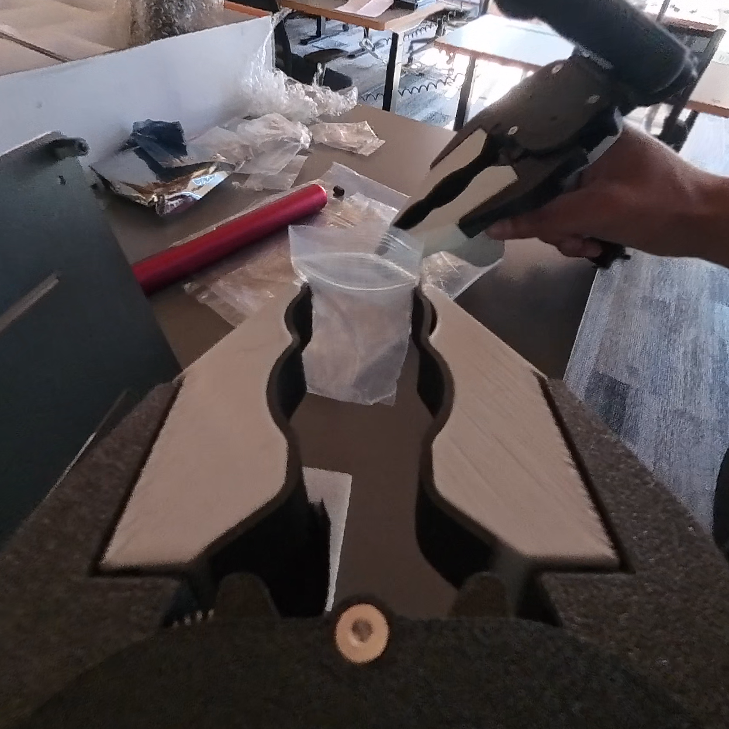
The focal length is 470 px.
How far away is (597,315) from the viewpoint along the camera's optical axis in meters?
1.99

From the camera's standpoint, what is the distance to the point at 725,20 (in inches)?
144.75

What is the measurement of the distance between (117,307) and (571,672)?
0.19 meters

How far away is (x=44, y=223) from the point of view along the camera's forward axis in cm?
14.9

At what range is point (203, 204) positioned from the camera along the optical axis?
0.35m

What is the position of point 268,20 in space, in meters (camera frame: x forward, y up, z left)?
(0.426, 0.333, 0.093)

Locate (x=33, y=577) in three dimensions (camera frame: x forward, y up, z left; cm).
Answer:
(6.3, -2.7, 4.2)

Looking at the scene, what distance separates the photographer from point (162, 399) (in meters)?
0.09

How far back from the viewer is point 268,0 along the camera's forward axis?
1790 millimetres

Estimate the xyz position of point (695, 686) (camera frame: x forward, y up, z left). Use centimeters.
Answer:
(5.4, -3.4, -3.6)

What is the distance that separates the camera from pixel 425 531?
0.08 meters

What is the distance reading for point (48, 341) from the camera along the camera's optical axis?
154 mm

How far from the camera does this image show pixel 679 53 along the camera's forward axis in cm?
21.6
